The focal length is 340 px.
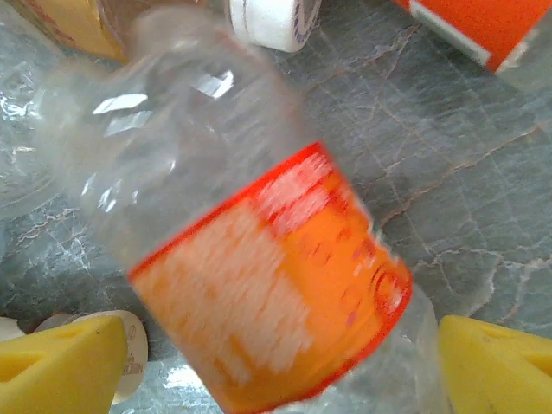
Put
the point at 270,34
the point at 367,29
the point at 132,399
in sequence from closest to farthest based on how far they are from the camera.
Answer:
the point at 270,34 < the point at 367,29 < the point at 132,399

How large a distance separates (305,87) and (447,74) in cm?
4.8

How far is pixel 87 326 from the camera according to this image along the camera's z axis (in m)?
0.082

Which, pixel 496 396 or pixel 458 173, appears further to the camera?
pixel 458 173

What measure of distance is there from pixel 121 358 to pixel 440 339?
8.7cm

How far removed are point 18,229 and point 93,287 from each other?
48 millimetres

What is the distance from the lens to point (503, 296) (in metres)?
0.107

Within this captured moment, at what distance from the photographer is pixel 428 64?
0.367ft

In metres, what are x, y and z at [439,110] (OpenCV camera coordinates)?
(0.055, -0.032, 0.111)

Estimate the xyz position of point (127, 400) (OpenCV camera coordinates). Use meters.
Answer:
(-0.062, 0.081, 0.142)

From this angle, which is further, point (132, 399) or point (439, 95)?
point (132, 399)

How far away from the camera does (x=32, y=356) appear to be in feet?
0.231

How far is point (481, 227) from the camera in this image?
0.108 m

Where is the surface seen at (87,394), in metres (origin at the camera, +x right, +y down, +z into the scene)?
(-0.043, 0.043, 0.078)

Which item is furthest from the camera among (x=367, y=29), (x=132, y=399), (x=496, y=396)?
(x=132, y=399)

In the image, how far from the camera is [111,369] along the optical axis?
8.8cm

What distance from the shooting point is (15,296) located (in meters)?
0.157

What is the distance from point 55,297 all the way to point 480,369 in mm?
164

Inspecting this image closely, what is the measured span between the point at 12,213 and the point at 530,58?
0.215 metres

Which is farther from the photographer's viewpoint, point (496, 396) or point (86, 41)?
point (86, 41)

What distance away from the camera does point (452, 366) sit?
0.285ft

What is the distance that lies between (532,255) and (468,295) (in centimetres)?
2.3

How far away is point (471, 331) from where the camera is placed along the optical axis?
0.261 ft
